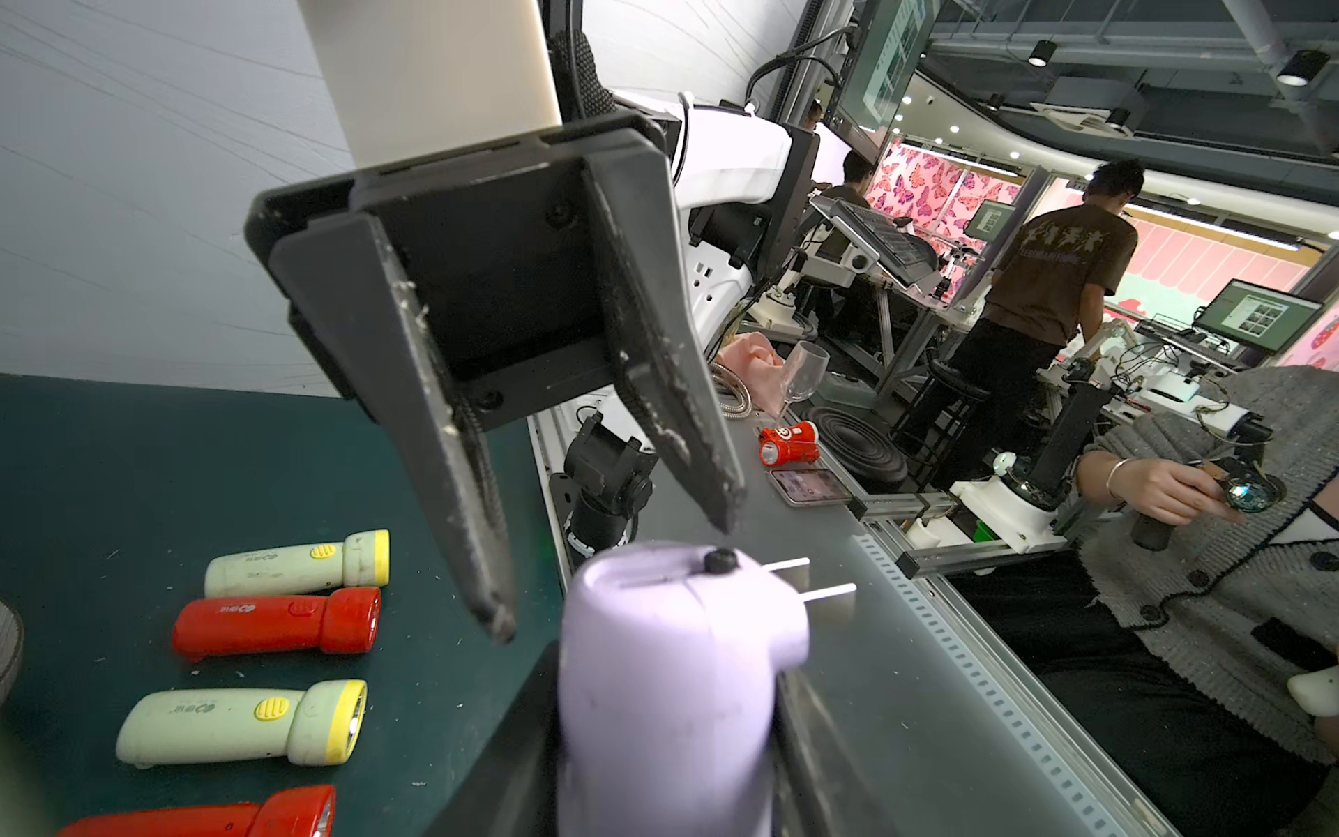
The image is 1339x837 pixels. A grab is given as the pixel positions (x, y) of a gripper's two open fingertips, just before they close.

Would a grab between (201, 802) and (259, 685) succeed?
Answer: Yes

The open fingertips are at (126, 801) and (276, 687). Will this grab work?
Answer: Yes

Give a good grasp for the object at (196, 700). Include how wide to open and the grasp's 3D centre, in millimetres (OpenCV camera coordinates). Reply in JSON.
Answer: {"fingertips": [[223, 805], [279, 682]], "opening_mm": 68, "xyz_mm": [-266, 205, 306]}

